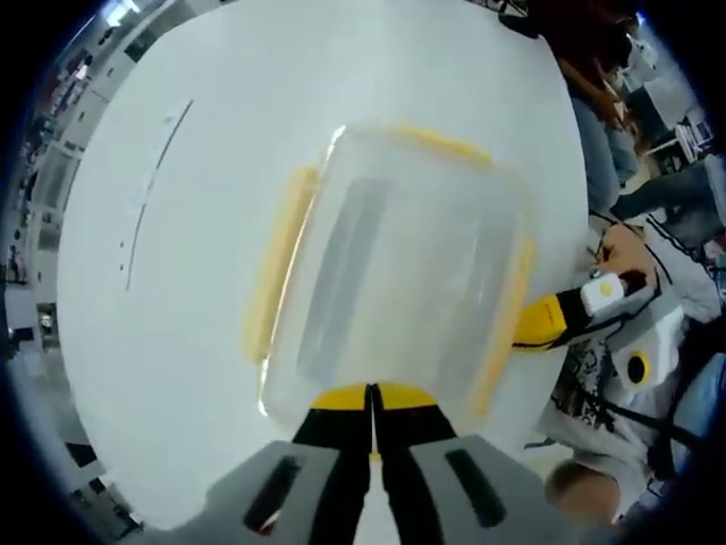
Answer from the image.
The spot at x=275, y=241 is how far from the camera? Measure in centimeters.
20.2 cm.
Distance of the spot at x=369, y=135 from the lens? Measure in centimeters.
20.3 cm.
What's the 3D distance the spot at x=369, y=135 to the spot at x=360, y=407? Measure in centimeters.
21.9 cm.
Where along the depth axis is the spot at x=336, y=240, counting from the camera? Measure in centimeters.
20.1 cm.
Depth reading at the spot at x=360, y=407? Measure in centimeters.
7.8 cm.
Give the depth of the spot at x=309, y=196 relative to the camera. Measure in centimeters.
20.3 cm.
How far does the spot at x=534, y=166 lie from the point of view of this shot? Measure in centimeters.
19.9 cm.
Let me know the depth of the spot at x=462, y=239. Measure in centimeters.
19.9 cm.
